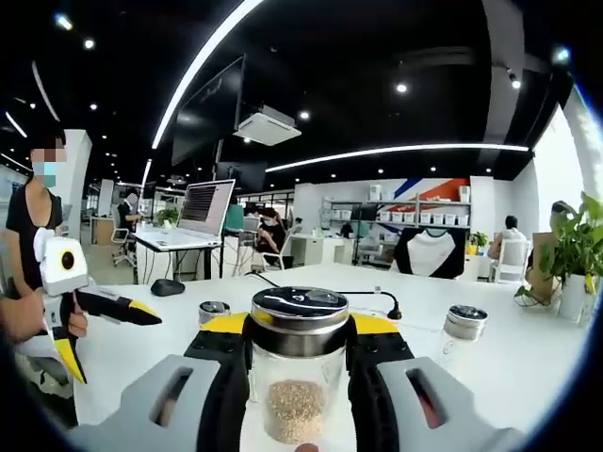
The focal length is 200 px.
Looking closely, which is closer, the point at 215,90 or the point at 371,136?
the point at 215,90

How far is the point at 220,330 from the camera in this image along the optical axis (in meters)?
0.08

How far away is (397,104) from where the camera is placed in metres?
2.43

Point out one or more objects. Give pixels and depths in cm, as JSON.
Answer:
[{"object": "seasoning bottle", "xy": [300, 367], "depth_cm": 7.9}]

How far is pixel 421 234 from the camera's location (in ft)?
3.37

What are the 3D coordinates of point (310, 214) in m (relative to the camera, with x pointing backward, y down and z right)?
(-5.787, -0.347, 0.311)

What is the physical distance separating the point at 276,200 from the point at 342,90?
3.99 m

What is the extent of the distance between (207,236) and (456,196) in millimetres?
5143

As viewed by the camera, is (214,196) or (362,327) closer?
(362,327)

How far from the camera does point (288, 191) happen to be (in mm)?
5947

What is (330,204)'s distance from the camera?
5684mm

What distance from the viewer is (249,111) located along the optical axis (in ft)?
8.79

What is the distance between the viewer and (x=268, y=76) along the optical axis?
2210 millimetres

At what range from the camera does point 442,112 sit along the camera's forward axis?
2.22m

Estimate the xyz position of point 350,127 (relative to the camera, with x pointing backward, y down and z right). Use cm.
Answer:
(-344.4, -191.4, 97.5)

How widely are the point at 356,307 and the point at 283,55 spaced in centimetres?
270.0

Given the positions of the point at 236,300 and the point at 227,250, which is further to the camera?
the point at 227,250

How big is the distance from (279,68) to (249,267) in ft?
8.70
